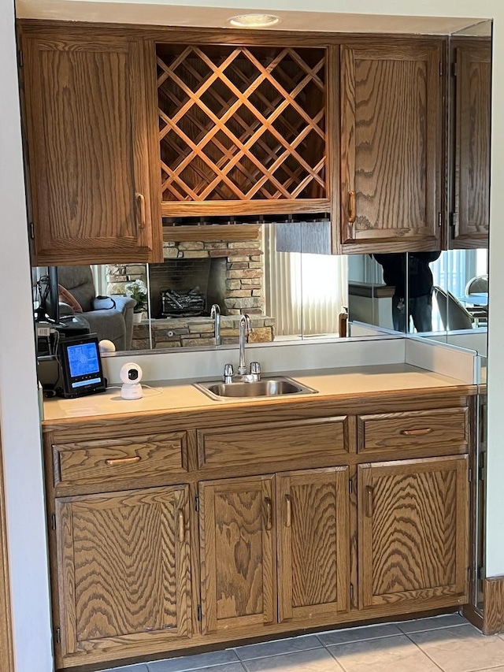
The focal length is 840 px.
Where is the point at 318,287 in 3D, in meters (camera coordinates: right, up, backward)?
(0.28, 0.21, -3.55)

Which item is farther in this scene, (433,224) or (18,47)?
(433,224)

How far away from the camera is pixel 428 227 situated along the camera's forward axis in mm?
3326

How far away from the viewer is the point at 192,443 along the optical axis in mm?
2902

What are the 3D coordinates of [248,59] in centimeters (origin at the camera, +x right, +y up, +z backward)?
(-1, 104, -314)

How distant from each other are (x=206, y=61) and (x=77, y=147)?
585 mm

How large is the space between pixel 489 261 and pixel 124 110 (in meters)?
1.44

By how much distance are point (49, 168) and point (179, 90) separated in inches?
23.5

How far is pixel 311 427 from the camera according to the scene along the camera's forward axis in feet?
9.88

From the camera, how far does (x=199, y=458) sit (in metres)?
2.91

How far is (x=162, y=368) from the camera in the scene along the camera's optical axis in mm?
3406

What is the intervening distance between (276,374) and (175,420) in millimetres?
756

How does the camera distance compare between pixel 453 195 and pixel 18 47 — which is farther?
pixel 453 195

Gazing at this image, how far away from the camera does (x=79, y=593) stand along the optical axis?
2854mm

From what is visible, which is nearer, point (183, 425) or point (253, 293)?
point (183, 425)

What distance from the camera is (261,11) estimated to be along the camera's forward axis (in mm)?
2828

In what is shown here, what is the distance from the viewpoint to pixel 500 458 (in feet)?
10.5

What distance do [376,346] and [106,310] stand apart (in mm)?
1189

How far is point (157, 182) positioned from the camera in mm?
3031

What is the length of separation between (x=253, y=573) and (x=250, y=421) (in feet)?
1.83

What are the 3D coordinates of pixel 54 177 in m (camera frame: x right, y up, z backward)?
(-0.69, 0.55, -2.92)
